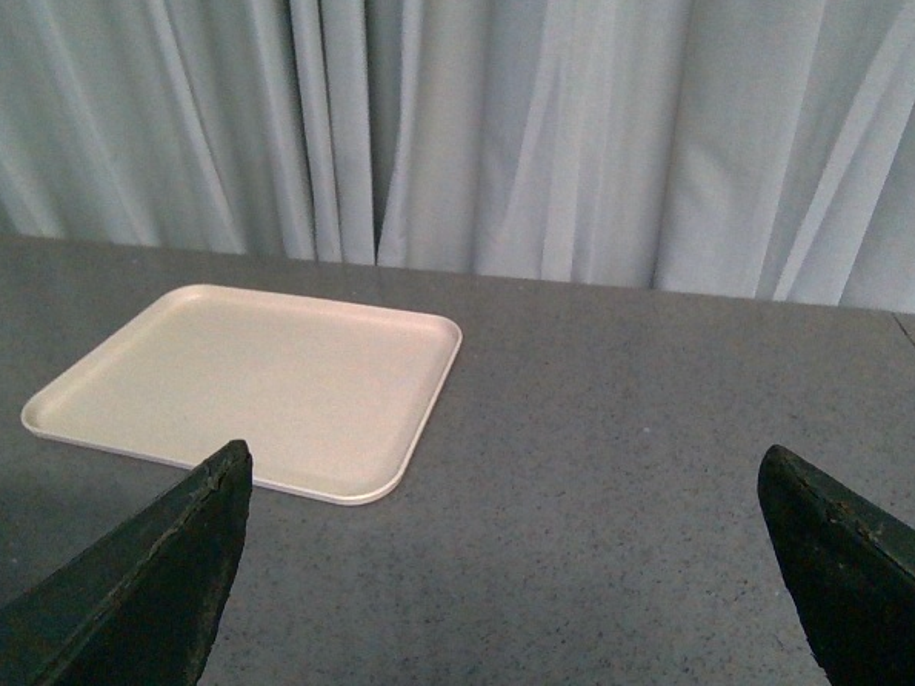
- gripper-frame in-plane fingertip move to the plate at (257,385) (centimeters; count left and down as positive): [+18, +23]
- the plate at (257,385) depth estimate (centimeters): 51
